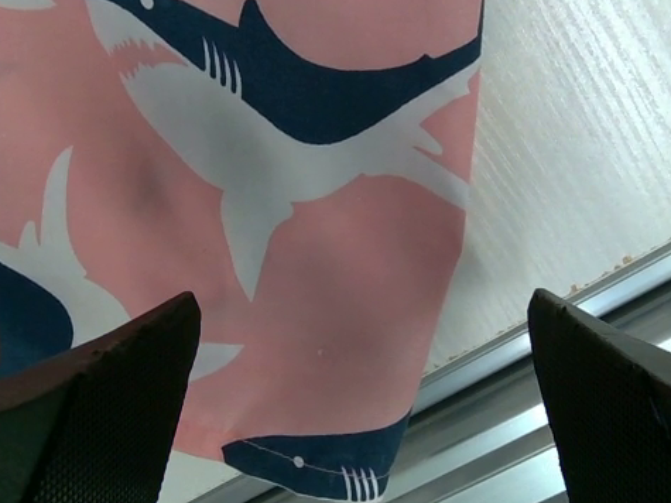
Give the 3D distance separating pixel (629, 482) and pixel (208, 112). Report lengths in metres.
0.137

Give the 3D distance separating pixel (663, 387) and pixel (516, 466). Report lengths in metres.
0.135

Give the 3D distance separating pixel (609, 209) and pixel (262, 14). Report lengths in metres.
0.122

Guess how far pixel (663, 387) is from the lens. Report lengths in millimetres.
81

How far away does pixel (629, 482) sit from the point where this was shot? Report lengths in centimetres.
9.1

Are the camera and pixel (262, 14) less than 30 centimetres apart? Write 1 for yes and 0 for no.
1

